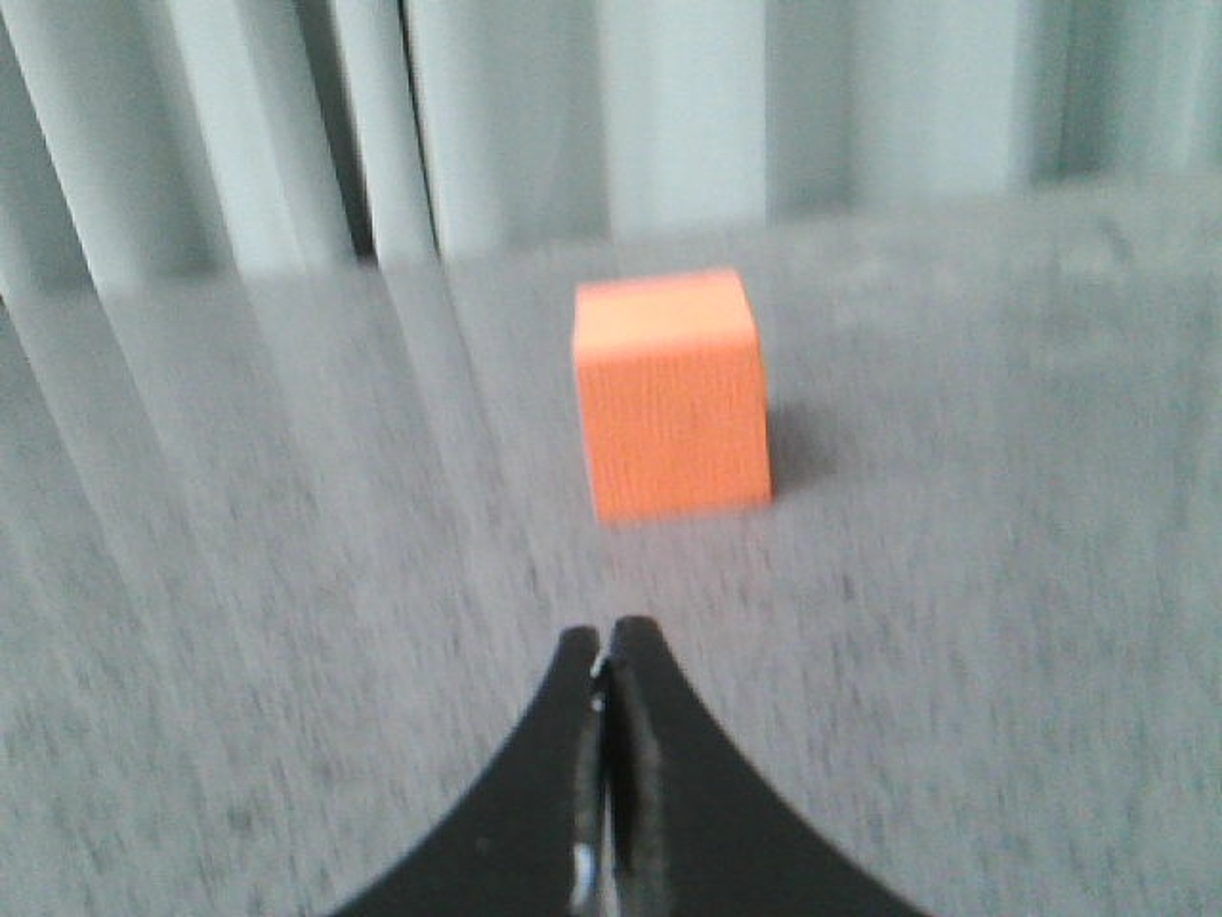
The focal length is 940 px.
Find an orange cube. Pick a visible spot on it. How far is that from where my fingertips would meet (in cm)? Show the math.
Where the fingertips would meet: at (628, 694), depth: about 11.7 cm
Orange cube: at (673, 390), depth: about 29.6 cm
Forward = object depth - fingertip depth = 29.6 - 11.7 = 17.9 cm
Right of the fingertips: about 1.9 cm
Down from the fingertips: about -4.6 cm
Straight-line distance = sqrt(forward^2 + right^2 + down^2) = sqrt(17.9^2 + 1.9^2 + (-4.6)^2) = 18.6 cm
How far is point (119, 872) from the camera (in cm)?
21.1
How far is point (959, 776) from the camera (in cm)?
20.5
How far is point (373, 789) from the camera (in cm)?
22.3
